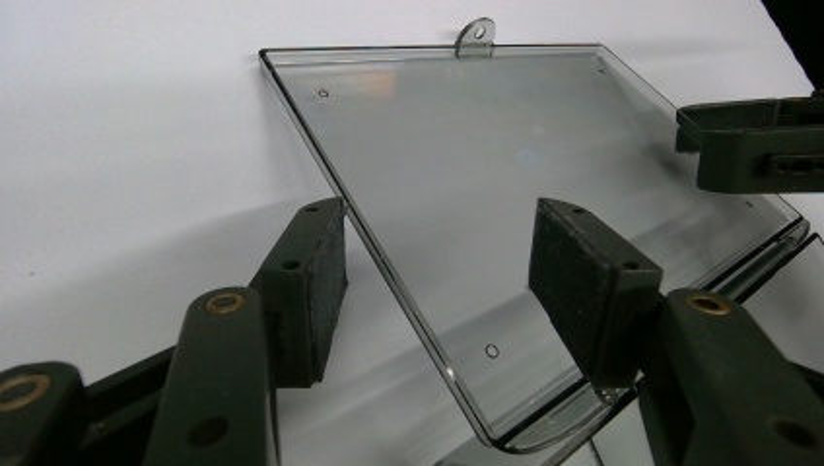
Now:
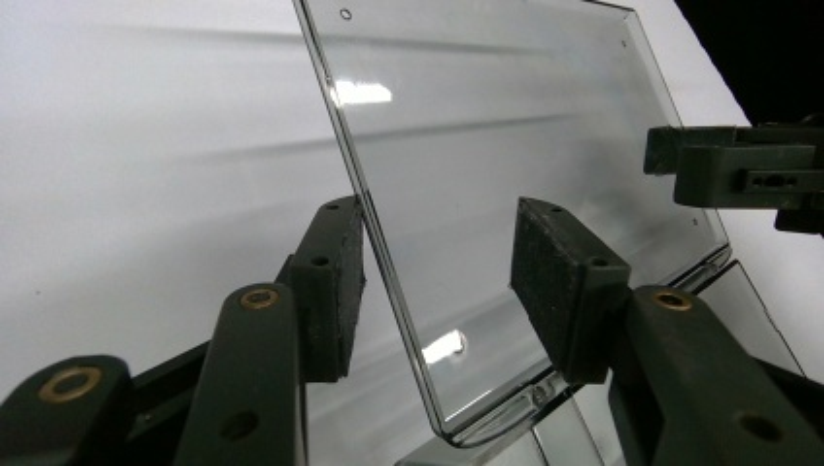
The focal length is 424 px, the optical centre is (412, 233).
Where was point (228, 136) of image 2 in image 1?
[241, 97]
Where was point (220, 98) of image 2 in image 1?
[231, 53]
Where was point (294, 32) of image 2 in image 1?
out of view
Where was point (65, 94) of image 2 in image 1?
[55, 47]
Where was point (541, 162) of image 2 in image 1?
[586, 126]
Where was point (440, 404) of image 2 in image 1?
[481, 396]
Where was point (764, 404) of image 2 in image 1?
on the gripper
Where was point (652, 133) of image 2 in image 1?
moved
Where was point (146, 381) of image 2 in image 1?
on the gripper
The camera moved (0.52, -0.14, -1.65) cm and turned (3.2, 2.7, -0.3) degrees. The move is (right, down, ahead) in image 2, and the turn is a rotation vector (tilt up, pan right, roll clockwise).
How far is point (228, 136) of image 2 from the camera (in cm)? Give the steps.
Same point in image 1: (241, 97)
Lens distortion: small
Corrected for the turn = (241, 97) rotated by (-3.2, -2.7, 0.3) degrees = (221, 119)
Parallax in y = 119 - 136 = -17 px
Pixels from centre = 119 - 233 = -114 px
Depth = (focal length * move down - pixels from centre * move ahead) / parallax = (424 * (-0.14) - (-114) * (-1.65)) / (-17) = (-59.36 - 188.1) / (-17) = -247.46 / (-17) = 14.6 cm
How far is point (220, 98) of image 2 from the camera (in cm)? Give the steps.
Same point in image 1: (231, 53)
Lens distortion: small
Corrected for the turn = (231, 53) rotated by (-3.2, -2.7, 0.3) degrees = (212, 76)
Parallax in y = 76 - 98 = -22 px
Pixels from centre = 76 - 233 = -157 px
Depth = (focal length * move down - pixels from centre * move ahead) / parallax = (424 * (-0.14) - (-157) * (-1.65)) / (-22) = (-59.36 - 259.05) / (-22) = -318.41 / (-22) = 14.5 cm
